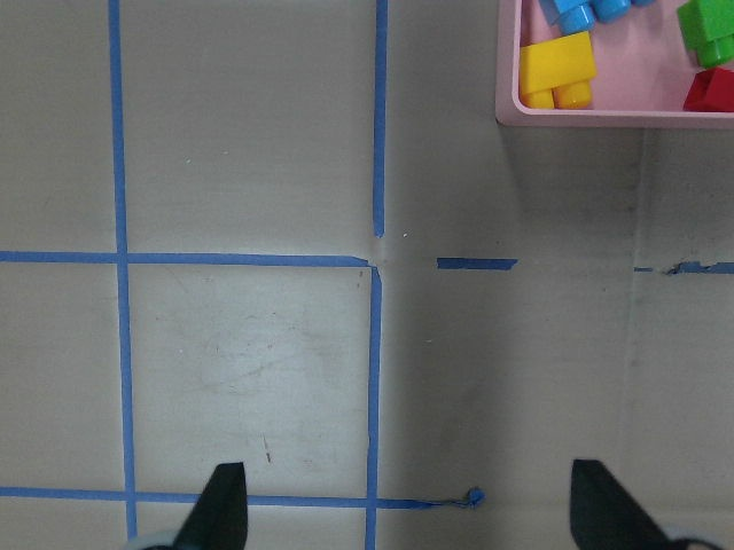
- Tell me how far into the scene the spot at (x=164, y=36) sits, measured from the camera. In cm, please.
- 47.0 centimetres
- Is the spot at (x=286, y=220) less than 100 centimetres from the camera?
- yes
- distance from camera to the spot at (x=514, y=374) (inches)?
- 19.8 inches
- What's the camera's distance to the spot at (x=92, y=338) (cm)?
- 50.6 centimetres
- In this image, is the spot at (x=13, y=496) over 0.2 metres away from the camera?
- yes
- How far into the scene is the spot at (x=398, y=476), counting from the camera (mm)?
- 518 millimetres
